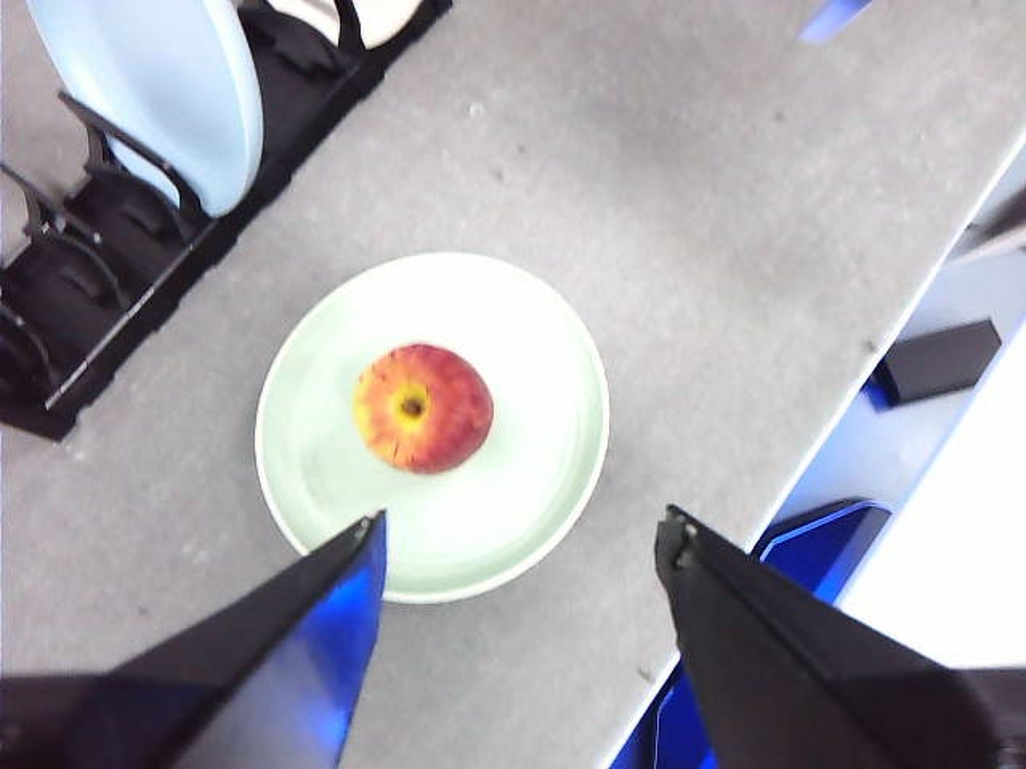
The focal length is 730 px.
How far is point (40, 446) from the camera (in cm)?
46.1
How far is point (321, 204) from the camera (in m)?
0.495
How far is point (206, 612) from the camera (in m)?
0.415
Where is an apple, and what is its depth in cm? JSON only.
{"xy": [425, 409], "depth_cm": 37.7}
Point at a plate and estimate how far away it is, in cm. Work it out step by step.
Location: (529, 481)
Edge pixels: (285, 341), (584, 507)
Size in pixels = sqrt((584 - 285)**2 + (507 - 341)**2) = 342 px
Physical size ~ 20.2 cm
Depth = focal length * physical size / size in pixels = 730 * 20.2 / 342 = 43.1 cm
